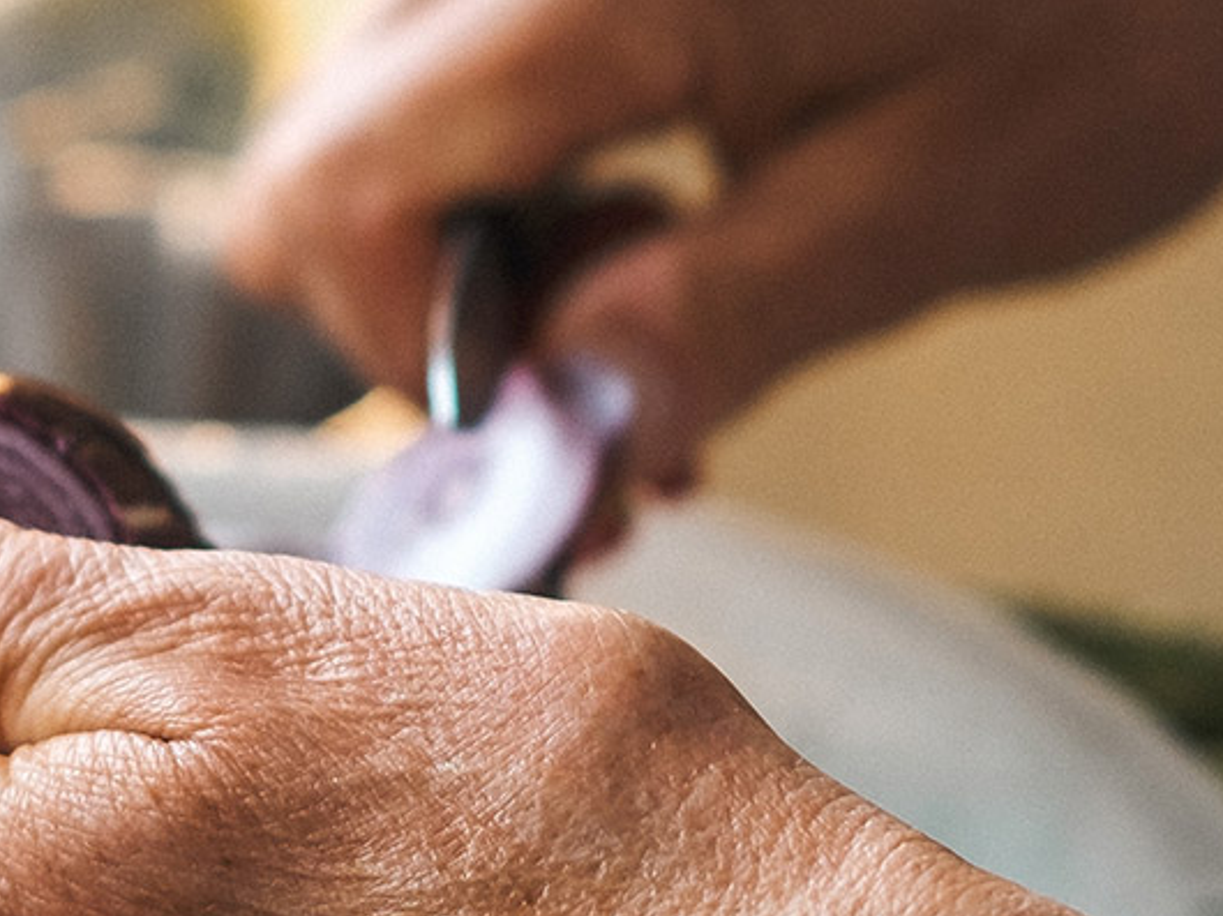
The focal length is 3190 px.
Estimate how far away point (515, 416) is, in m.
0.484
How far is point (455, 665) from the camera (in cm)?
35.4
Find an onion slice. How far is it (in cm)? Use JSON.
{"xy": [494, 487], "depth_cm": 46.2}
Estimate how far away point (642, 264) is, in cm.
52.4
